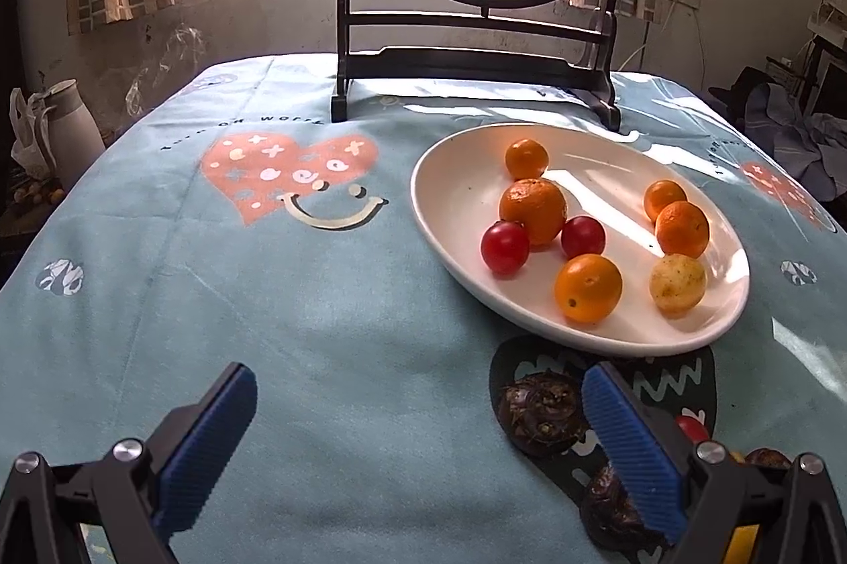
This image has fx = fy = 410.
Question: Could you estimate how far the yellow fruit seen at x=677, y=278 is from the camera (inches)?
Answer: 8.3 in

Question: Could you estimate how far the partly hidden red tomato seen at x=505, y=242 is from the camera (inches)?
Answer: 9.3 in

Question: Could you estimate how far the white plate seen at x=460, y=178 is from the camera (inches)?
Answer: 12.7 in

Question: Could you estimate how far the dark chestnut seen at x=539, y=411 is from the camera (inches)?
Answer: 6.7 in

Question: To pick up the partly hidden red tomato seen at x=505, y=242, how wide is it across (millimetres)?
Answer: 29 mm

